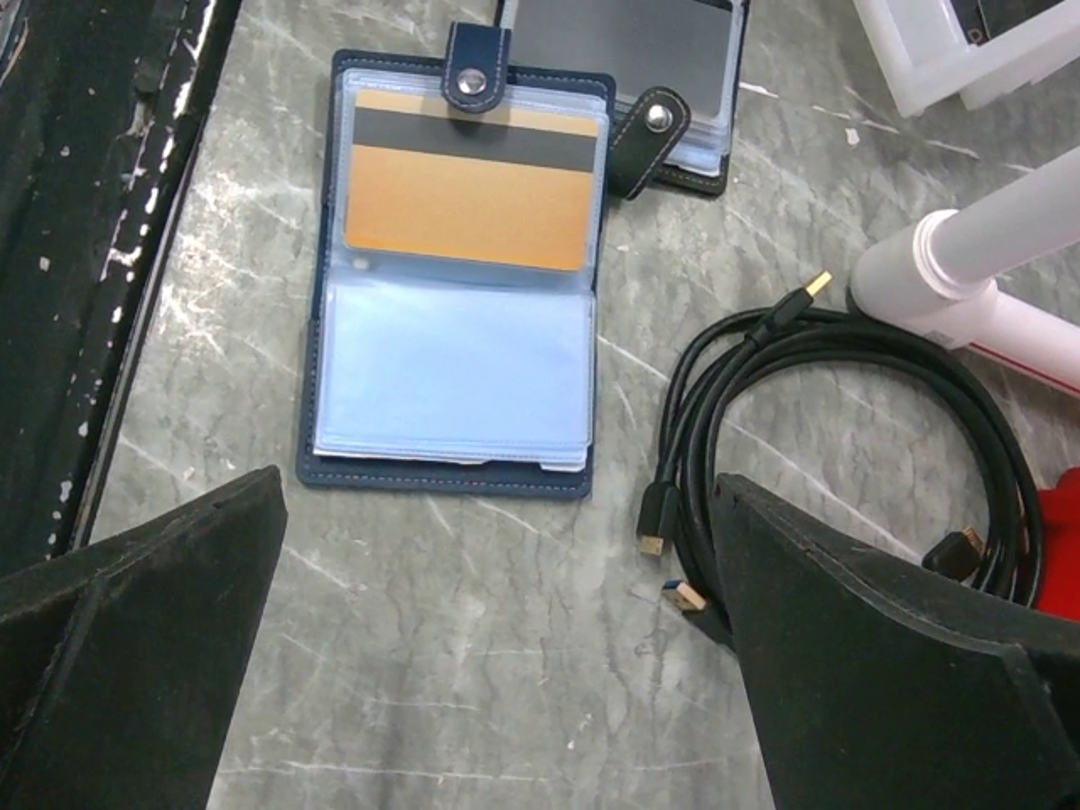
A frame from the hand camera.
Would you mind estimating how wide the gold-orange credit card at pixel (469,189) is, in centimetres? 5.0 centimetres.
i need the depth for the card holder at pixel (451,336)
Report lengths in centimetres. 25.8 centimetres.
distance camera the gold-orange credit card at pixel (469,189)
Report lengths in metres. 0.259 metres.
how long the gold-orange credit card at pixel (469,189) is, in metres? 0.086 metres.
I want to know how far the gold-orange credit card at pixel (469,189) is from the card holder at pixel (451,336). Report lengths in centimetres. 5.3 centimetres.
